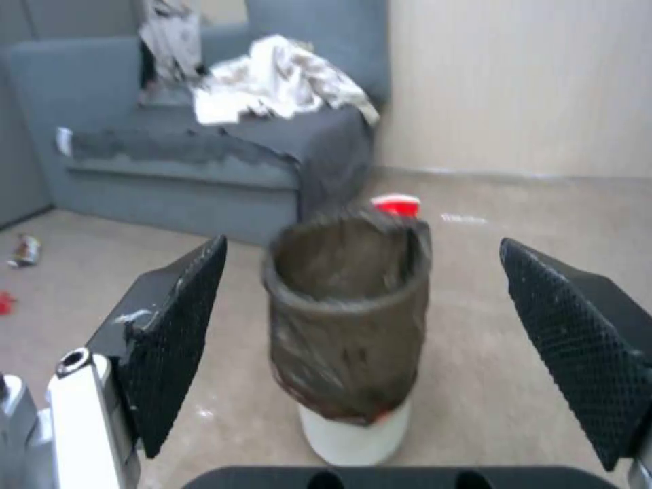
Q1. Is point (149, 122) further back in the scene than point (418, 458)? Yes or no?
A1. Yes

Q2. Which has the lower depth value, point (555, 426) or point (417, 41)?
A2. Point (555, 426)

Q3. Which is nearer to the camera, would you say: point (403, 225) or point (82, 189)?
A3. Point (403, 225)

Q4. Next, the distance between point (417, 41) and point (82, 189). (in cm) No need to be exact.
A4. ~157 cm

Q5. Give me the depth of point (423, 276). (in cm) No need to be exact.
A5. ~44 cm

